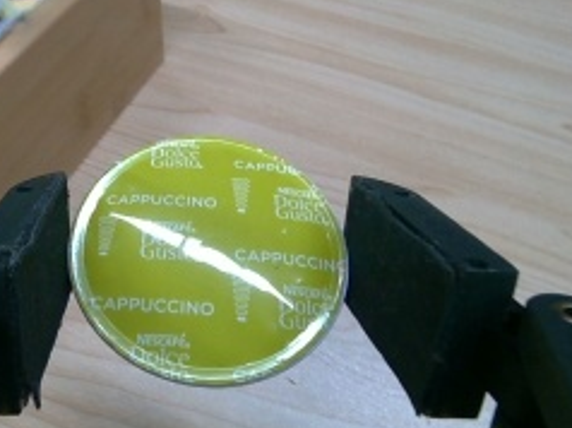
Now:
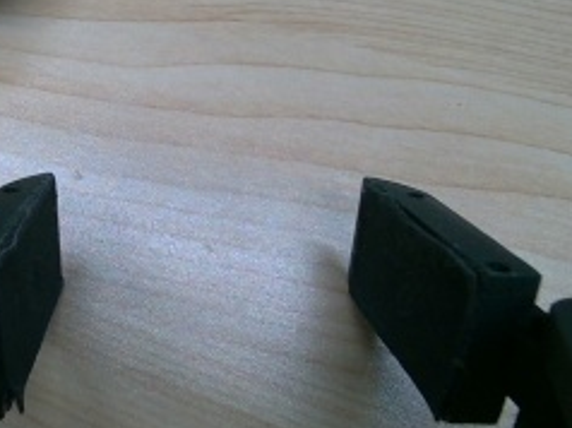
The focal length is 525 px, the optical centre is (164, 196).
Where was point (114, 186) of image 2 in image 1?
out of view
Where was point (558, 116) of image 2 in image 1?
out of view
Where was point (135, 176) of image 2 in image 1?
out of view
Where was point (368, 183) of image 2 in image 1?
on the gripper
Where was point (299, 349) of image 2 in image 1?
out of view
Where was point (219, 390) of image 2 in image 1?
out of view
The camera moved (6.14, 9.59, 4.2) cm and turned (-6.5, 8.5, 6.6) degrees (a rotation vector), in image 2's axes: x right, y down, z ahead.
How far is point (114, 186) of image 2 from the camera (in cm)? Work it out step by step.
Same point in image 1: out of view, so can't triangulate
Estimated depth ≈ 11.7 cm
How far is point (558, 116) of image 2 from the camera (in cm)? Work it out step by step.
Same point in image 1: out of view, so can't triangulate
Estimated depth ≈ 12.8 cm
